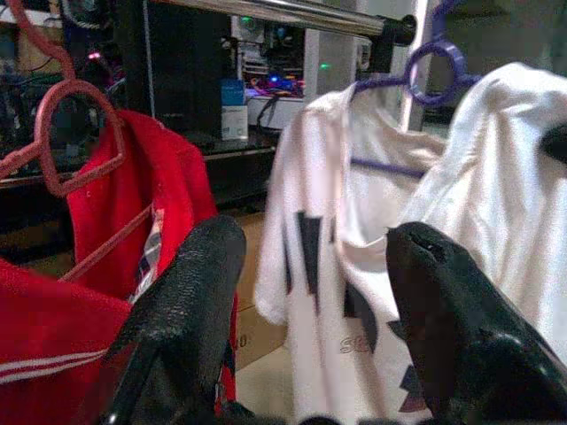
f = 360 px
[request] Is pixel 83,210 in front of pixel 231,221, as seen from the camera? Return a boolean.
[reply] False
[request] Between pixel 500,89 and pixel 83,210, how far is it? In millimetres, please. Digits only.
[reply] 335
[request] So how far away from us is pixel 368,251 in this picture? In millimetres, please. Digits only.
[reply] 345
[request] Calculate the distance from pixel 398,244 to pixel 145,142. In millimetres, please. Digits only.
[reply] 279
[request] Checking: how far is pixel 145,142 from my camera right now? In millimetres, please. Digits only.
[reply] 318
